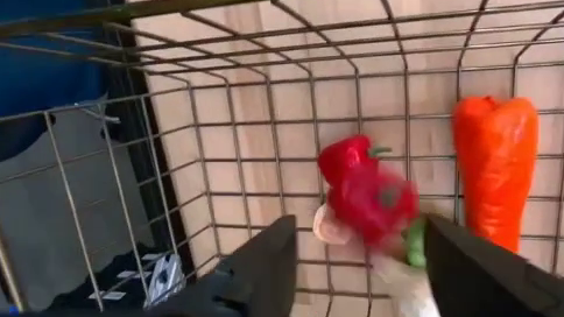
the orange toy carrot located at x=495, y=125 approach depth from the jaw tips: 9 centimeters
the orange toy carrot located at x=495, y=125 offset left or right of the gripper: 7 centimeters right
